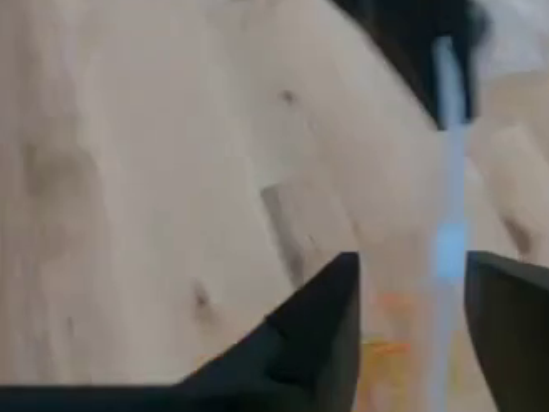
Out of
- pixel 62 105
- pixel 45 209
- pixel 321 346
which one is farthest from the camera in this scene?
pixel 62 105

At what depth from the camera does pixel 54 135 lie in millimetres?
373

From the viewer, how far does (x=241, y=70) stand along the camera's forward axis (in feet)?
1.23

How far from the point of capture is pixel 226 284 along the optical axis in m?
0.32

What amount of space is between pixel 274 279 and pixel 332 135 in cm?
9.9

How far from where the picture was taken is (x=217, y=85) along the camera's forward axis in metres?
0.37

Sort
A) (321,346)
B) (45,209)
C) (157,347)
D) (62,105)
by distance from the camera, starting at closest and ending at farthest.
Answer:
(321,346), (157,347), (45,209), (62,105)

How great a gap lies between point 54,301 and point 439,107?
272mm

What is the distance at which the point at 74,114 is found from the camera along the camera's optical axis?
1.239 ft

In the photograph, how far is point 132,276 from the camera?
329 millimetres

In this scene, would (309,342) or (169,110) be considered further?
(169,110)

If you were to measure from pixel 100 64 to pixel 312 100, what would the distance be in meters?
0.15

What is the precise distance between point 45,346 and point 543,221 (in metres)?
0.29

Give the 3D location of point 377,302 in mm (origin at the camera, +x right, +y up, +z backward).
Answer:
(59, -55, -302)

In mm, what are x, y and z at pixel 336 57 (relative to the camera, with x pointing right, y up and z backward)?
(43, 103, -368)

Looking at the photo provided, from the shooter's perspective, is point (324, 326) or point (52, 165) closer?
point (324, 326)

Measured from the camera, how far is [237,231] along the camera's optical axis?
0.33 meters

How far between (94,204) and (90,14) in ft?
0.50

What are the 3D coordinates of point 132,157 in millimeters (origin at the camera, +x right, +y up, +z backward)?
(-88, 31, -359)

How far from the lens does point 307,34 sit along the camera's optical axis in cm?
37.8

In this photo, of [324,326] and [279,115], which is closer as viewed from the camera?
[324,326]

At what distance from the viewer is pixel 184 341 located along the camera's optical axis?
1.019 feet
